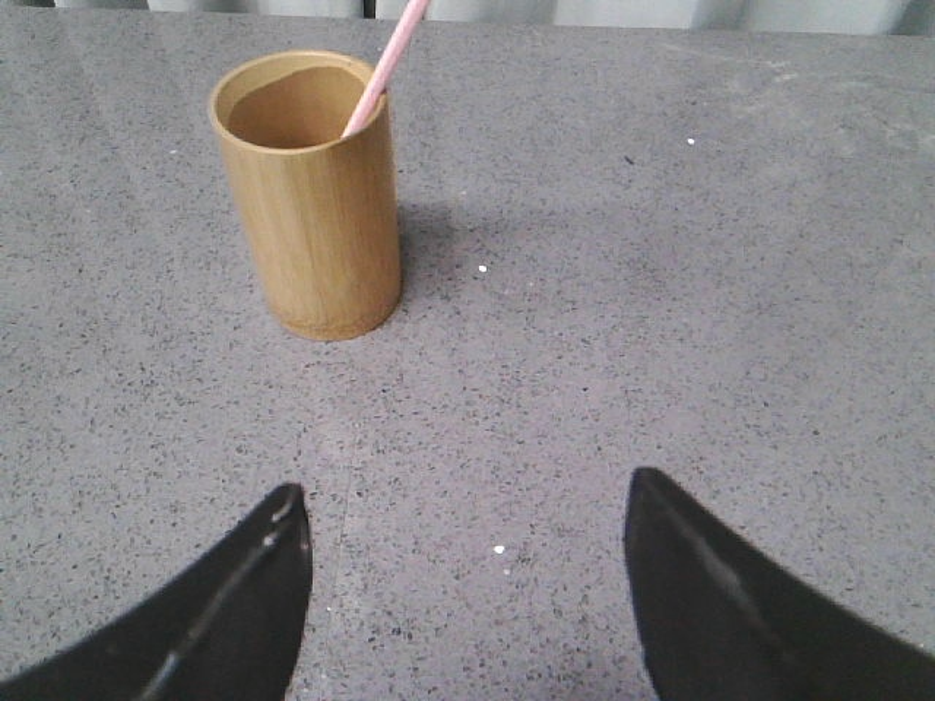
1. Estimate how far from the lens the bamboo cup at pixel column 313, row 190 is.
12.4 inches
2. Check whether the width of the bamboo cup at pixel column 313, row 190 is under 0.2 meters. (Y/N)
Y
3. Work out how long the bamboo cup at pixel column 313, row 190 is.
5.8 inches
